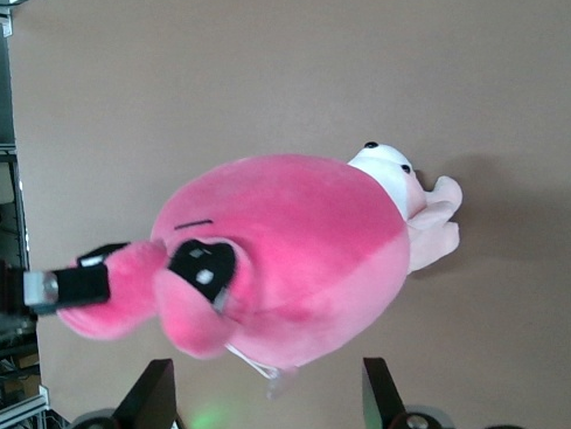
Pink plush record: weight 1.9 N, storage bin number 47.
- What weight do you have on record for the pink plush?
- The recorded weight of the pink plush is 1.9 N.
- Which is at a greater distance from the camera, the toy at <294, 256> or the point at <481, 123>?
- The point at <481, 123>
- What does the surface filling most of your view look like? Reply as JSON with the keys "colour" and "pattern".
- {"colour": "beige-grey", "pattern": "plain"}
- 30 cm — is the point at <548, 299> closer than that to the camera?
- No
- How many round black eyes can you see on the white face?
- Two round black eyes are visible on the white face.
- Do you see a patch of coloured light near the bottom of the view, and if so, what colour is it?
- Yes, there is a faint green glow near the bottom.
